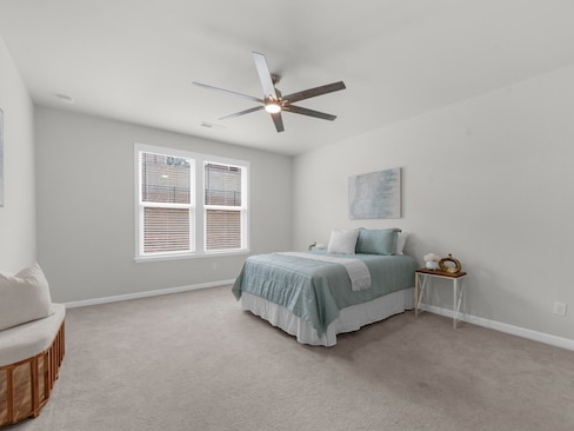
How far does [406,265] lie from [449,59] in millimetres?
2364

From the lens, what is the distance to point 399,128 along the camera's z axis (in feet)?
13.7

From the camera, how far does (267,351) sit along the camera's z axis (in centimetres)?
258

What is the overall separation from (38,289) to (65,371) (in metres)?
0.74

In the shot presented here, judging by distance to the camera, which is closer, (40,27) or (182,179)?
(40,27)

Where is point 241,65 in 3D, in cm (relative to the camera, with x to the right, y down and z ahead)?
(-42, -144, 277)

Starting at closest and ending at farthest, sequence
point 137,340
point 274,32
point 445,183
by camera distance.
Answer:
point 274,32, point 137,340, point 445,183

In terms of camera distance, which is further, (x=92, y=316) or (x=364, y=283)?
(x=92, y=316)

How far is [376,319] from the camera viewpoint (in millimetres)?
3252

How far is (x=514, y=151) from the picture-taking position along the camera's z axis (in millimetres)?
2961

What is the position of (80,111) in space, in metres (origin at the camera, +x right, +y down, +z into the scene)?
(-2.83, -1.42, 4.03)

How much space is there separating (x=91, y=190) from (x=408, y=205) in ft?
15.1

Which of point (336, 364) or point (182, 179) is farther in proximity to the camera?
point (182, 179)

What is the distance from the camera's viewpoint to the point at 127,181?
175 inches

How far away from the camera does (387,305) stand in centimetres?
340

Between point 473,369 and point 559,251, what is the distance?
5.06 ft

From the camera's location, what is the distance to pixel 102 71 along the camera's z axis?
296cm

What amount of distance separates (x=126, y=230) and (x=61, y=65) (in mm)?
2322

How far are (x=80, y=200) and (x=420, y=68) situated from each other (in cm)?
462

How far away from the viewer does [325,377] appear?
2119 millimetres

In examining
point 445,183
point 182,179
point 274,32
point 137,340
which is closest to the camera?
point 274,32

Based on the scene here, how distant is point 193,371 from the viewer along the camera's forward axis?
2251 mm

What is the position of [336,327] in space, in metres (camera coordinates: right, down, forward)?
(0.53, 1.18, 2.84)
